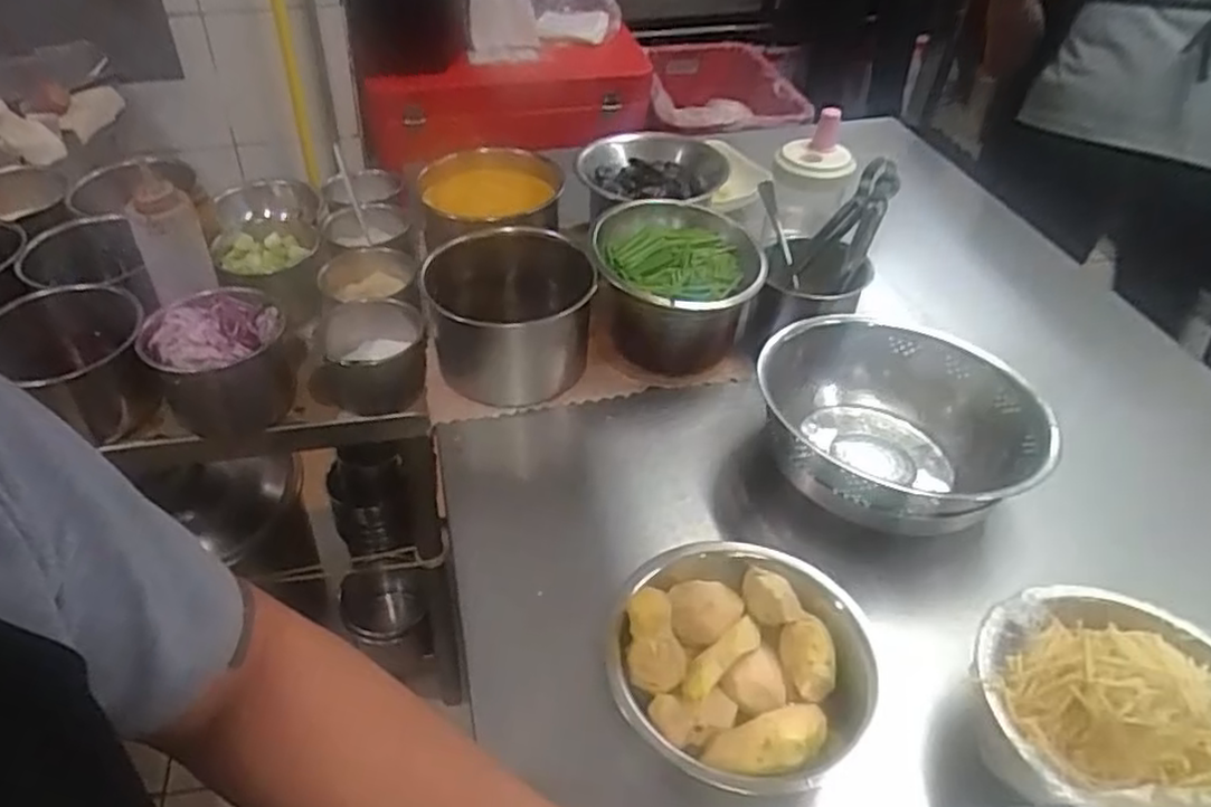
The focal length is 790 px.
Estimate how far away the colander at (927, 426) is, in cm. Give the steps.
Edge pixels: (758, 386), (1060, 452)
Real size ~ 26.9 cm
Size in the image = sqrt((1060 - 758)**2 + (452 - 386)**2) = 309 px
Distance = focal length * real size / size in the image = 790 * 26.9 / 309 = 68.8 cm
